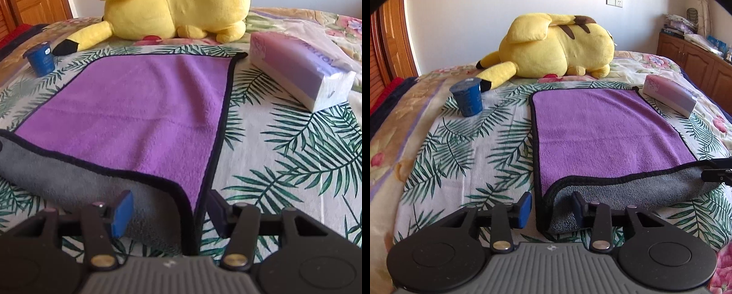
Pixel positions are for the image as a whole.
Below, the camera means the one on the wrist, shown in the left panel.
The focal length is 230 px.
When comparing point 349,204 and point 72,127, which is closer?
point 349,204

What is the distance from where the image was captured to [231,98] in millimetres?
280

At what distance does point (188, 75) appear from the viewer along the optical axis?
31.3 cm

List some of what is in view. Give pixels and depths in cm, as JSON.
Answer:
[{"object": "palm-leaf bedspread", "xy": [307, 156], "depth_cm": 20.4}, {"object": "tissue pack", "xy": [300, 70], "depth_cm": 24.1}]

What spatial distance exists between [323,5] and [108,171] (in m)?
1.614

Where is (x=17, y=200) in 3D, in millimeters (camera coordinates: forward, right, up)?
(192, -175, -60)

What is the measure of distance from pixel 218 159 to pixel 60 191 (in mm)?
150

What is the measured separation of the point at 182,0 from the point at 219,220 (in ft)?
1.676

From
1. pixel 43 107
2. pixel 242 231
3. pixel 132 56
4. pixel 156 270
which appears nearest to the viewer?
pixel 156 270

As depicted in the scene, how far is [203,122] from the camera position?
0.789ft

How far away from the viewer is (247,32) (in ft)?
1.640

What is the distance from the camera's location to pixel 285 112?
0.252 meters

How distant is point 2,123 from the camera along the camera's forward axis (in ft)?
0.997

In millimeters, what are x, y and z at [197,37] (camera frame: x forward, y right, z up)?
(497, 41, 264)

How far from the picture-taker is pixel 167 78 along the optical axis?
31.6 cm

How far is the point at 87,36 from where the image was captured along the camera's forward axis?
48.0 cm

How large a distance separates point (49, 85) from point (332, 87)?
470mm

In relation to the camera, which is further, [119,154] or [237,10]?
[237,10]
